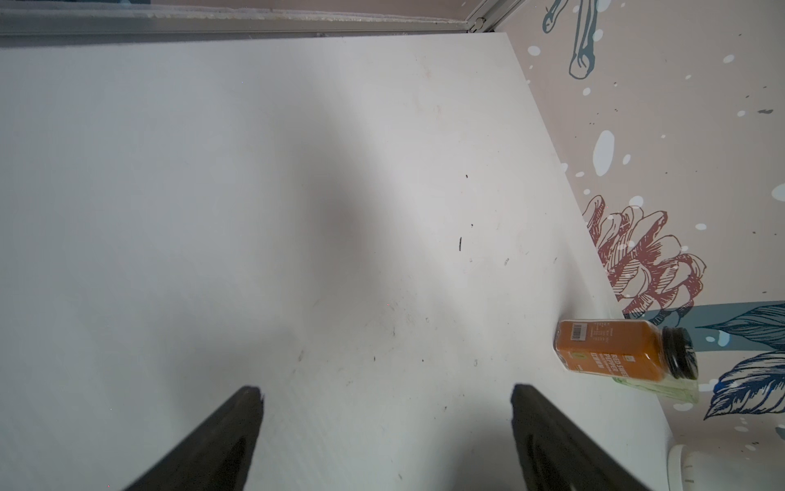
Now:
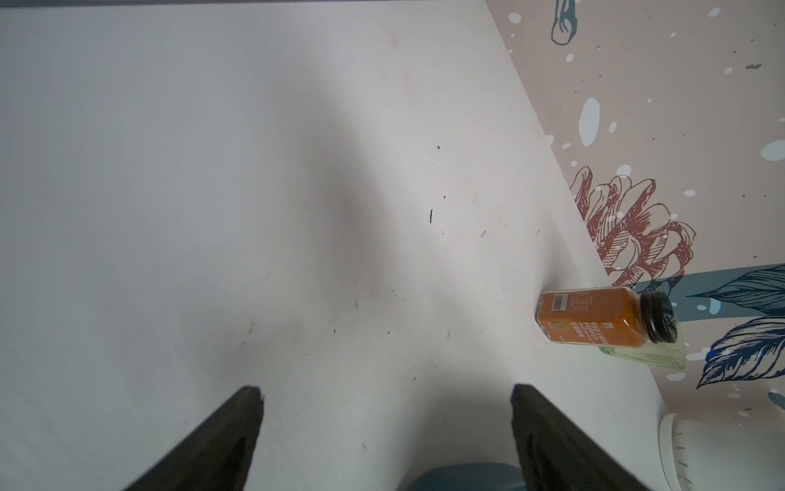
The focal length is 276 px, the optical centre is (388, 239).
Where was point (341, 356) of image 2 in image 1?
[380, 384]
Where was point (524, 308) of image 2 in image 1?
[543, 336]
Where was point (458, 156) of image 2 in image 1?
[484, 185]
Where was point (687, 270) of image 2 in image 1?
[696, 301]
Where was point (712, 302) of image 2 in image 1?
[720, 334]
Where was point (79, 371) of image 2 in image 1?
[149, 398]
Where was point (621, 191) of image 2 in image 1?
[633, 221]
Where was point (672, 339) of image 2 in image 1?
[694, 376]
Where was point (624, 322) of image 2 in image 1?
[646, 356]
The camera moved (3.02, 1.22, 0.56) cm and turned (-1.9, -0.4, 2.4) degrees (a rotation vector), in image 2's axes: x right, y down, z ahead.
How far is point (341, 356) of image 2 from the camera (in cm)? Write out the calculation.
Match in image 1: (380, 384)
Lens distortion: small, but non-square pixels can throw off triangulation
Depth ≈ 17.8 cm
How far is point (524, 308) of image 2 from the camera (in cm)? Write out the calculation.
Match in image 1: (543, 336)
Lens distortion: small
Without the rotation = (543, 336) rotated by (1.9, 0.4, -2.4) degrees = (548, 320)
Disparity in x = 548 - 524 = 24 px
Pixels from centre = 548 - 388 = 160 px
Depth = (focal length · move right - pixels from centre · move ahead) / disparity = (276 · 3.02 - 160 · 0.56) / 24 = (833.52 - 89.6) / 24 = 743.92 / 24 = 31.0 cm
